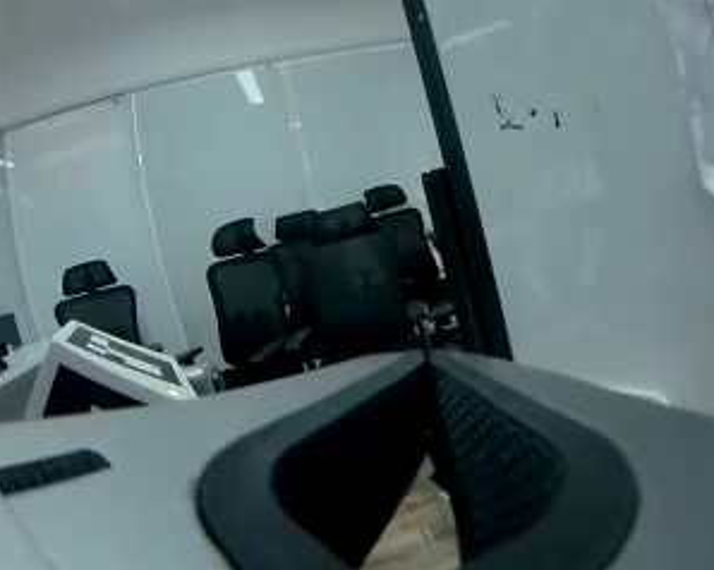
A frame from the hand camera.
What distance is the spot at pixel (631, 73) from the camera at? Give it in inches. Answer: About 4.9 inches from the camera.
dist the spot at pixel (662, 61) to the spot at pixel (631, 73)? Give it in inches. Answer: About 0.7 inches, straight-line.
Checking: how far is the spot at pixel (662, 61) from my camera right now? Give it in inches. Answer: It's 4.3 inches away.
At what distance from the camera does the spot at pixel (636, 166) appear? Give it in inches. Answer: Somewhere near 5.7 inches.
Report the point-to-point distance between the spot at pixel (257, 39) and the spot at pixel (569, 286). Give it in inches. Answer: About 112.3 inches, straight-line.
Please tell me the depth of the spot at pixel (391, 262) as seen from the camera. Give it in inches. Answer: The spot at pixel (391, 262) sits about 74.7 inches away.
